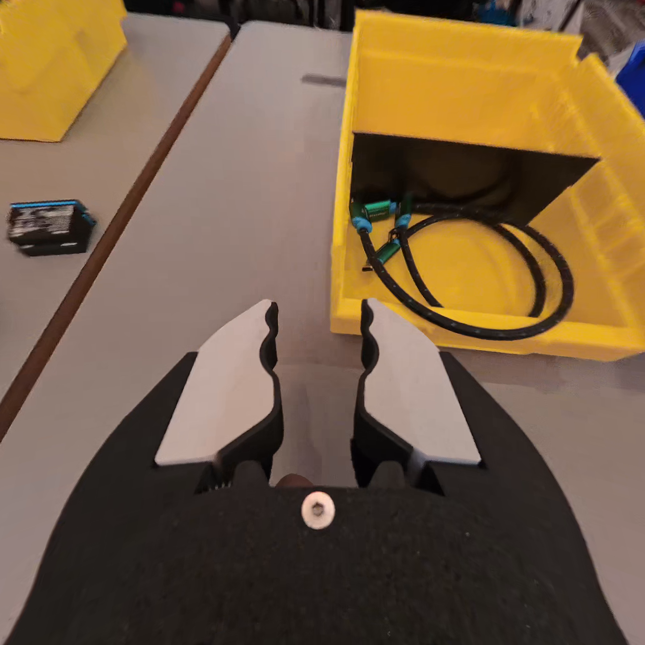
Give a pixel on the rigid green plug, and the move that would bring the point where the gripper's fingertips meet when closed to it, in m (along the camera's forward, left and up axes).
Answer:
(377,211), offset (0.113, -0.053, 0.096)

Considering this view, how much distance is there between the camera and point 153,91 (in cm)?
37.9

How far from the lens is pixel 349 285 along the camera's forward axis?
0.239m

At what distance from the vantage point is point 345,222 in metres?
0.175

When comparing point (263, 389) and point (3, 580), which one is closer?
point (263, 389)

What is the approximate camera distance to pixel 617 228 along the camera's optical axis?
19.5cm

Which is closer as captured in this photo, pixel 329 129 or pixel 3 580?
pixel 3 580

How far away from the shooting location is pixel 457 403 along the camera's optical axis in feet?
0.242

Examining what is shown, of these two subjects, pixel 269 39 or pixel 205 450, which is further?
pixel 269 39

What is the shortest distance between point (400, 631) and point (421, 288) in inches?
8.15

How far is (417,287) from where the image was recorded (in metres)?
0.222

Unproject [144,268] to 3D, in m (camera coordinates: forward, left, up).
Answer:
(0.240, 0.158, 0.048)

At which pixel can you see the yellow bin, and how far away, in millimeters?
(343,209), 154 millimeters

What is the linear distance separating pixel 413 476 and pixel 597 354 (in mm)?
206

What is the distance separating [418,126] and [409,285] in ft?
0.709

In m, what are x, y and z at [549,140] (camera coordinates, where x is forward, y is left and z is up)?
(0.266, -0.223, 0.179)

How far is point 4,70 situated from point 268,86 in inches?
10.85

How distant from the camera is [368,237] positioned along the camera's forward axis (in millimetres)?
202

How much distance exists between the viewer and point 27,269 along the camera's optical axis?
0.810ft
